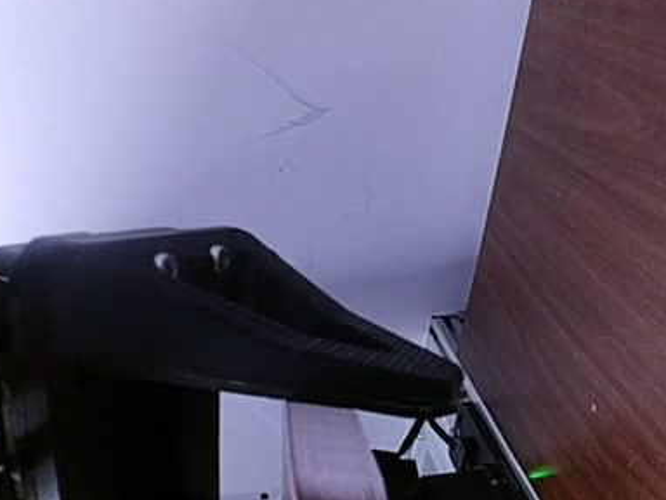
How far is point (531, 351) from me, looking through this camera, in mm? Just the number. 407
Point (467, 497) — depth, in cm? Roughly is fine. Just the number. 41
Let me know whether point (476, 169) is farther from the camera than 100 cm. no
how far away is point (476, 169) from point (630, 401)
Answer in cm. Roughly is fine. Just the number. 28
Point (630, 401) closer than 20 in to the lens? yes
